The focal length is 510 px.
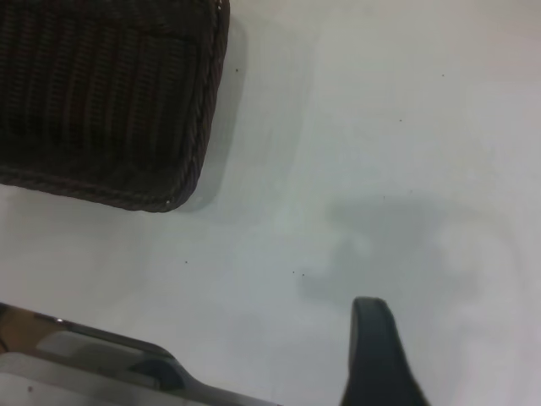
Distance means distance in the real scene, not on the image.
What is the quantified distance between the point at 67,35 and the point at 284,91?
0.225 meters

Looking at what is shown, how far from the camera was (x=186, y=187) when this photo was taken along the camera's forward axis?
420mm

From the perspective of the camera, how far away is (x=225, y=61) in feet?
1.713

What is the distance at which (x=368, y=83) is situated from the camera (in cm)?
50.8

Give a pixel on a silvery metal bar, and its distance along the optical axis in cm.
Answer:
(85,355), 99.3 cm

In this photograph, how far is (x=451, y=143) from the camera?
1.637 feet

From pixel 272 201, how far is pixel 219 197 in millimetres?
54

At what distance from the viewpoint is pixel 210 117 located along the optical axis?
424 mm

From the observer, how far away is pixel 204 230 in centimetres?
51.8

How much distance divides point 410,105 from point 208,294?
0.273m

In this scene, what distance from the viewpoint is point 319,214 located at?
0.508 m

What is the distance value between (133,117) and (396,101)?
0.258m

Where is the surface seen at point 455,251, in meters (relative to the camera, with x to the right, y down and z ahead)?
(0.181, 0.042, 0.495)

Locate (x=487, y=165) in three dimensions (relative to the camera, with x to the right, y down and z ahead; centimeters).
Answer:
(21.1, -4.0, 49.5)

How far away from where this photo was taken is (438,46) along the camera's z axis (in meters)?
0.503
